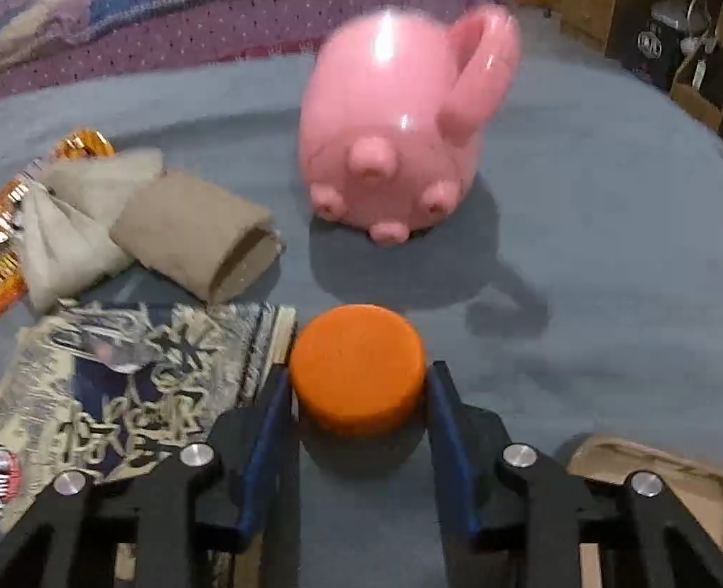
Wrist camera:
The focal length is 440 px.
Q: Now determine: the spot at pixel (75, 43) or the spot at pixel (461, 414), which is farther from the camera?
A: the spot at pixel (75, 43)
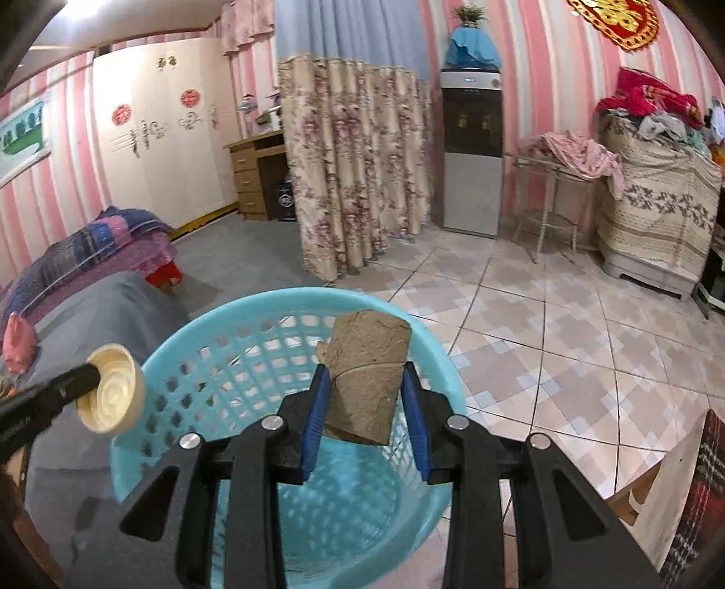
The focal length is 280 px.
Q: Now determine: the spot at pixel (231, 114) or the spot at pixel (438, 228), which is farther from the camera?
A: the spot at pixel (231, 114)
